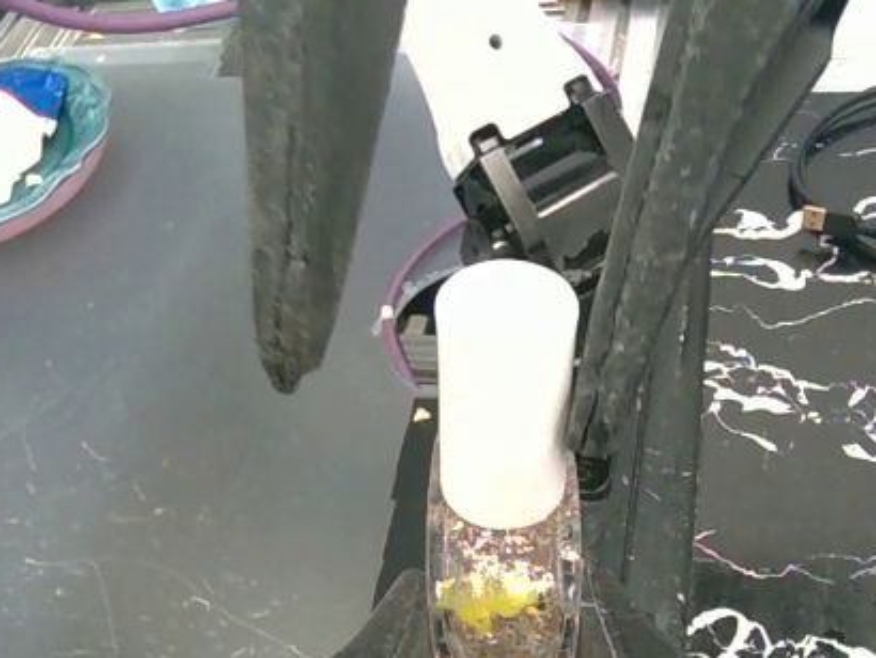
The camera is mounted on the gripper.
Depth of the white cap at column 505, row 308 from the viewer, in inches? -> 3.8 inches
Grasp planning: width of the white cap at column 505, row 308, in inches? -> 0.6 inches
